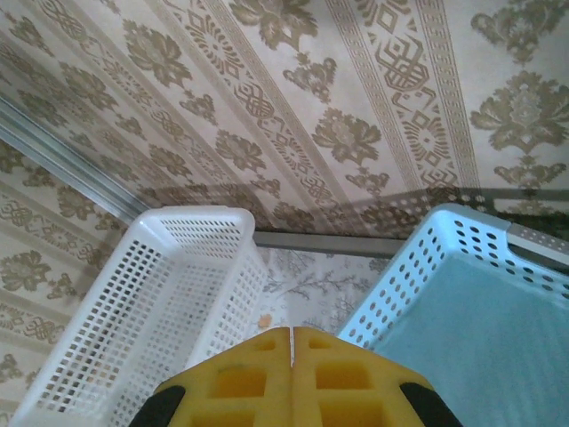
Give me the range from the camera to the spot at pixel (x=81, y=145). Approx. 55.5 cm
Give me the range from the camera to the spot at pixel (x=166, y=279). Approx. 58.0 cm
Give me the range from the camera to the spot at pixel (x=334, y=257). Approx. 45.3 cm
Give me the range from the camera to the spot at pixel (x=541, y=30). Approx. 19.5 cm
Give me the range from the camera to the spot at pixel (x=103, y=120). Approx. 46.1 cm
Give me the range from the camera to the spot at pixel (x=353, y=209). Approx. 42.8 cm
